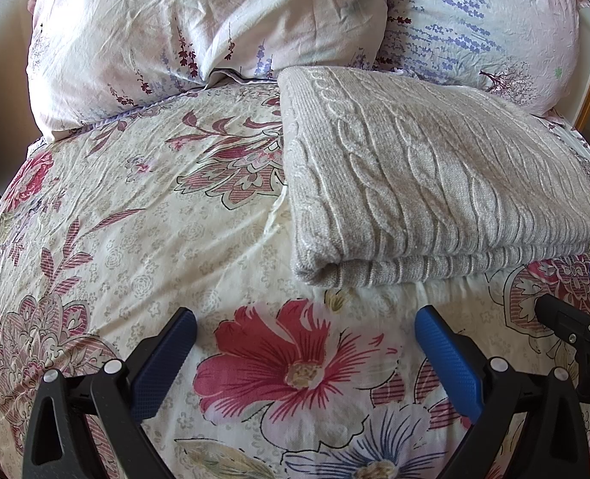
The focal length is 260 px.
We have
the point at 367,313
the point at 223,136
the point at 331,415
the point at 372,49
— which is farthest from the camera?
the point at 372,49

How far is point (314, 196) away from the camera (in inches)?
4.14

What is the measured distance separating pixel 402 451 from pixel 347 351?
52 mm

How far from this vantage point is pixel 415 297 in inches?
4.56

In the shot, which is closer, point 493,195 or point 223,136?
point 493,195

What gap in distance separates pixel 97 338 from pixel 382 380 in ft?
0.462

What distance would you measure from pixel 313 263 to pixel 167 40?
11.20 inches

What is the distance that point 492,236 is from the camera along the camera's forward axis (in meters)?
0.100

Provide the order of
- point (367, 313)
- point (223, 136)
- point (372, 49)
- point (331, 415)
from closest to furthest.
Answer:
point (331, 415)
point (367, 313)
point (223, 136)
point (372, 49)

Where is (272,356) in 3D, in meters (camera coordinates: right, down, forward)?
(-0.010, 0.049, 0.102)

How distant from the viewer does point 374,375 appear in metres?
0.094

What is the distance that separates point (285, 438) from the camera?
8.0 cm

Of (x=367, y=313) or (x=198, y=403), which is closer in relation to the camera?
(x=198, y=403)

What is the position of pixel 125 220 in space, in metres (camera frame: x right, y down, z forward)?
(-0.115, -0.012, 0.150)

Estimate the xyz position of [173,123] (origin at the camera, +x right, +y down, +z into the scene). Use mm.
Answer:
(-123, -116, 226)

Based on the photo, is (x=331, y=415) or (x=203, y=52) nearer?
(x=331, y=415)

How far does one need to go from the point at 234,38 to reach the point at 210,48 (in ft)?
0.098

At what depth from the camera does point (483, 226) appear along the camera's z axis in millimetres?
100

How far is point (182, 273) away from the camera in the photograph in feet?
0.409

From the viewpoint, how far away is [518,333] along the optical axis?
0.095 meters

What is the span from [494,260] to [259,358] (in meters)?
0.130

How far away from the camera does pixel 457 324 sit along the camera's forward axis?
0.105 metres

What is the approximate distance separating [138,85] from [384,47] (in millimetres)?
317
